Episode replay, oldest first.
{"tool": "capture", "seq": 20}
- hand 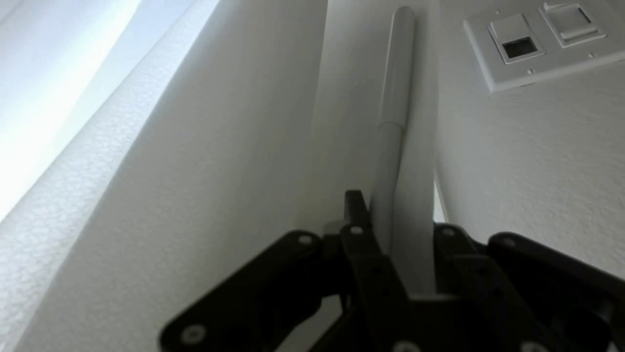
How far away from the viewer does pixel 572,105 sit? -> The image puts pixel 572,105 at a depth of 31.0 centimeters.
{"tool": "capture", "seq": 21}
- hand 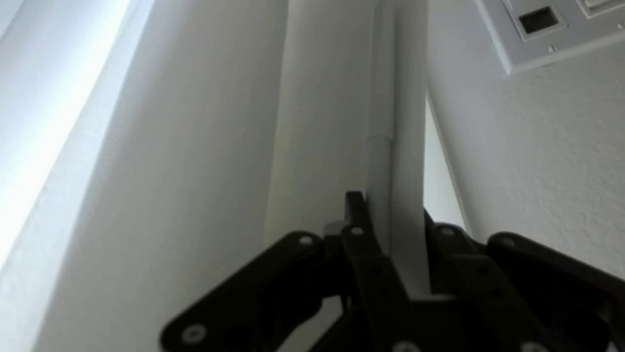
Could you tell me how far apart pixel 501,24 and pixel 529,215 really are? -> The Euclidean distance from pixel 501,24 to pixel 529,215 measures 18.9 centimeters.
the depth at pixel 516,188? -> The scene depth at pixel 516,188 is 27.9 centimeters.
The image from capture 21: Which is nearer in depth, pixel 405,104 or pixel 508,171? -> The nearer to the camera, of pixel 405,104 and pixel 508,171, is pixel 405,104.
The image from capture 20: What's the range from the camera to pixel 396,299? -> Pixel 396,299 sits 8.6 centimeters from the camera.
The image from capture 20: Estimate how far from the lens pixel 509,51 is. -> The scene depth at pixel 509,51 is 36.4 centimeters.
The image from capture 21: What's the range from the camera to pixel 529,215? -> Pixel 529,215 sits 26.7 centimeters from the camera.
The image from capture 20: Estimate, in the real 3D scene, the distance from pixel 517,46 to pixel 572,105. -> The real-world distance between pixel 517,46 and pixel 572,105 is approximately 8.9 centimeters.
